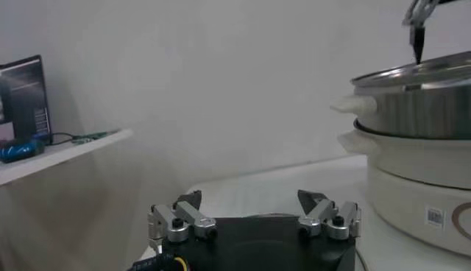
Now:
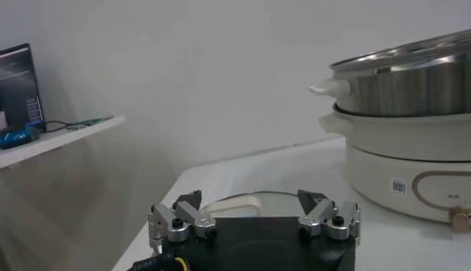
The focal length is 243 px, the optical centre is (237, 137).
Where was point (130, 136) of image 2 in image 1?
[137, 149]
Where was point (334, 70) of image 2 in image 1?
[355, 85]
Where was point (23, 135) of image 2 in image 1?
[27, 148]
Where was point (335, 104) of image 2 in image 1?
[357, 121]
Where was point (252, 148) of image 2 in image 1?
[262, 164]
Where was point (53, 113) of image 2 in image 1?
[60, 124]
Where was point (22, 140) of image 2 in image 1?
[26, 153]
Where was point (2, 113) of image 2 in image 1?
[10, 123]
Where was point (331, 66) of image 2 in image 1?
[352, 81]
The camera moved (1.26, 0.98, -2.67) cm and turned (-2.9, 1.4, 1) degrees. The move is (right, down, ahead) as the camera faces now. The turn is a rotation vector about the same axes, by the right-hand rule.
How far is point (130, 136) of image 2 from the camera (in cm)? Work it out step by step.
In image 1: (137, 149)
Lens distortion: small
With the camera's turn undone = (137, 149) rotated by (2.9, -1.4, -1) degrees = (130, 139)
Shift in y = 139 - 136 = 3 px, too small to triangulate
Estimated depth ≈ 76.6 cm
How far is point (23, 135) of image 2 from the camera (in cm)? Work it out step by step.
In image 1: (27, 148)
Lens distortion: small
With the camera's turn undone = (27, 148) rotated by (2.9, -1.4, -1) degrees = (17, 140)
Shift in x = 17 - 23 = -6 px, too small to triangulate
Estimated depth ≈ 44.8 cm
